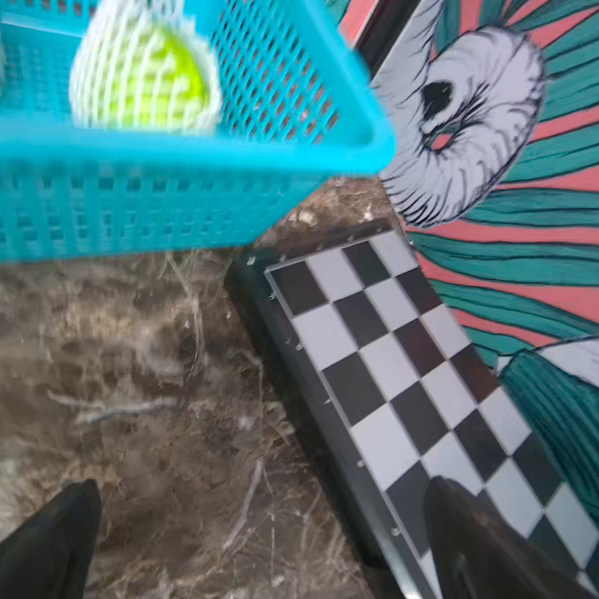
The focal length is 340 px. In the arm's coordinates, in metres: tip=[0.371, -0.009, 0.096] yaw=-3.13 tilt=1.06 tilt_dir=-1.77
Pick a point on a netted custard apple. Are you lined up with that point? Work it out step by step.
Netted custard apple: at (146, 65)
Spot straight below the gripper: (197, 511)
Gap right in the picture ~ -0.063 m
Gap up in the picture ~ 0.189 m
Picture right, in the arm's axes = (cos(yaw), sin(yaw)) = (cos(-3.13), sin(-3.13)) = (-1.000, -0.012)
Picture up, in the arm's axes = (-sin(yaw), cos(yaw)) = (0.012, -1.000)
Move = gap right * picture right + gap up * picture up = -0.063 * (-1.000, -0.012) + 0.189 * (0.012, -1.000) = (0.065, -0.188) m
Goal = tip + move = (0.371, -0.009) + (0.065, -0.188) = (0.436, -0.197) m
Length of the move = sqrt(0.065**2 + (-0.188)**2) = 0.199 m
Lined up (within 0.02 m)? 0.199 >= 0.02, so no
